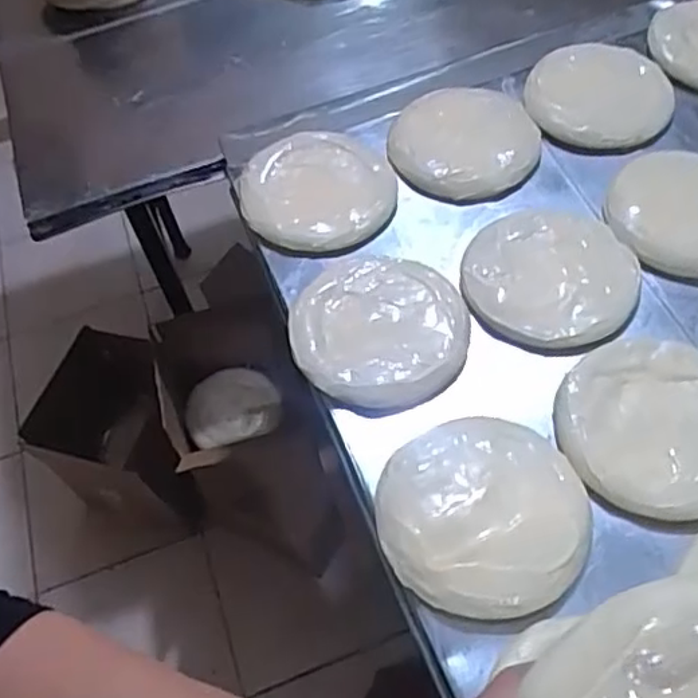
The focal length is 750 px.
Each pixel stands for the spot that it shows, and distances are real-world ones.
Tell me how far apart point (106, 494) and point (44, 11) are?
774 millimetres

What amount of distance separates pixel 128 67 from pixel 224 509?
2.315 feet

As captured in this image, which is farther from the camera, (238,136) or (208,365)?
(208,365)

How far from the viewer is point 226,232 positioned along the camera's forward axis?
1.751 metres

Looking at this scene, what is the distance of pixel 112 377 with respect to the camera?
1.308m

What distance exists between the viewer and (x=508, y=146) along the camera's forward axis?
2.356ft

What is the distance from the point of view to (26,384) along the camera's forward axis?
169.6 centimetres

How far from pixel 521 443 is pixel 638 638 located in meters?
0.341

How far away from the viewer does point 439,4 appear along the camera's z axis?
3.264ft

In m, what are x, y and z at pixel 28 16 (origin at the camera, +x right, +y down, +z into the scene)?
(-0.518, -0.539, 1.221)

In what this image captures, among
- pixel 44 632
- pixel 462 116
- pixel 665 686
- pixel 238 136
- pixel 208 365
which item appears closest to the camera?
pixel 665 686

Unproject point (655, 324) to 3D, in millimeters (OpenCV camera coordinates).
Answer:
(256, -21, 614)

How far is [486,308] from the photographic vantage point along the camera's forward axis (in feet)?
2.076

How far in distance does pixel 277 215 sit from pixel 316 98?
0.825ft

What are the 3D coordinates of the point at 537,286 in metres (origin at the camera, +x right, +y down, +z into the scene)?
(0.161, -0.053, 0.630)

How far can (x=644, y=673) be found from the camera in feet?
0.701

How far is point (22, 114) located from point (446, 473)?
96.2 centimetres

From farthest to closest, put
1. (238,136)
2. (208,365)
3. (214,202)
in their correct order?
(214,202) > (208,365) > (238,136)

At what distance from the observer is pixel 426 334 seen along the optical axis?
2.012 feet

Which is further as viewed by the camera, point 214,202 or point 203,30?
point 214,202

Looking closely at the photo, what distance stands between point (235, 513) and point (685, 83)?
90.3cm

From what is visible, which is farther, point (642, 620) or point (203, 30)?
point (203, 30)

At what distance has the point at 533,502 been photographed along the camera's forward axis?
513 mm
